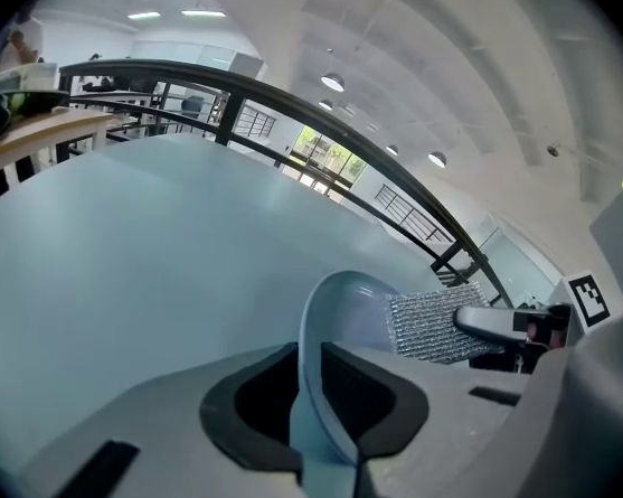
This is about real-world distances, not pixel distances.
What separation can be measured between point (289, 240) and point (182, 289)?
0.603ft

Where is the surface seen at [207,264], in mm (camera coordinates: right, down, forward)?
(-116, 16, 170)

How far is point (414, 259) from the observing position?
2.245ft

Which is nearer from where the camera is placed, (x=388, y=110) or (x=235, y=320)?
(x=235, y=320)

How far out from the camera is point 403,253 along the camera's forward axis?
0.635 m

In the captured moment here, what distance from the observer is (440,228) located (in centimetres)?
419.0

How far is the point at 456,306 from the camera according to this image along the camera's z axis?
0.492ft

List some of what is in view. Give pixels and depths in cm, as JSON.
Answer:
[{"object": "scrubber", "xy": [432, 323], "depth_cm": 15.0}]

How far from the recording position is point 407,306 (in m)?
0.169

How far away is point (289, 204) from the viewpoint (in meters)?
0.407

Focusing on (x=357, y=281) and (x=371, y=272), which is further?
(x=371, y=272)

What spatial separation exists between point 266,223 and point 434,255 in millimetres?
1122

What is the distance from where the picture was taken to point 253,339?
13.7 centimetres

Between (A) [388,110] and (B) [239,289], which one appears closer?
(B) [239,289]

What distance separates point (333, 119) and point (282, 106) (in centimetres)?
20.1

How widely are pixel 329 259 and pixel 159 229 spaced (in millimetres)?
265

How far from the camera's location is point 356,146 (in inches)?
24.51

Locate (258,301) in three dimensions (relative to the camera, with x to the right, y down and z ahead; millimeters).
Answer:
(-57, 56, 171)
